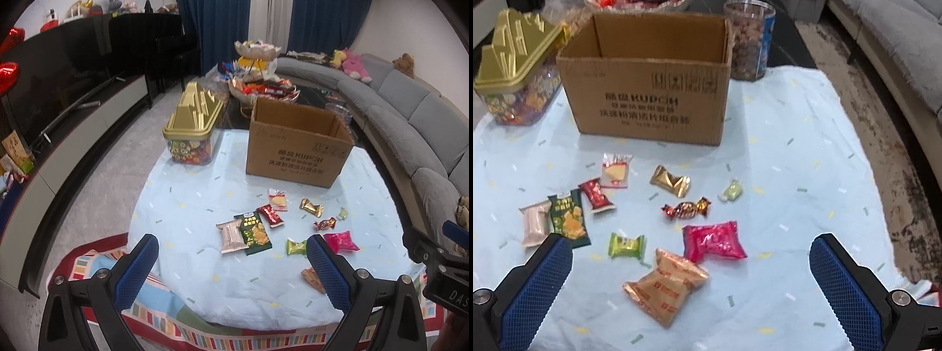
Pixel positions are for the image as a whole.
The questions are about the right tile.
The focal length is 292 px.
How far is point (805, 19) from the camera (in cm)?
165.0
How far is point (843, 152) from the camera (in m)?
0.443
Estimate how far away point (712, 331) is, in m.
0.278
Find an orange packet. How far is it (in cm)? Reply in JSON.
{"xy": [667, 287], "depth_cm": 28.2}
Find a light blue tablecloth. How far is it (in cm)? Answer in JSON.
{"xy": [805, 154], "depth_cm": 44.1}
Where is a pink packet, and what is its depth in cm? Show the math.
Pixel: (714, 240)
Opposite edges: (684, 245), (739, 240)
Apparent size = sqrt((739 - 684)**2 + (245 - 240)**2) = 55 px
Actual size ~ 6.7 cm
Depth = focal length * actual size / apparent size = 292 * 6.7 / 55 = 35.6 cm
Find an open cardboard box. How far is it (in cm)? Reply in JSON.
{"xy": [648, 86], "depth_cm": 37.0}
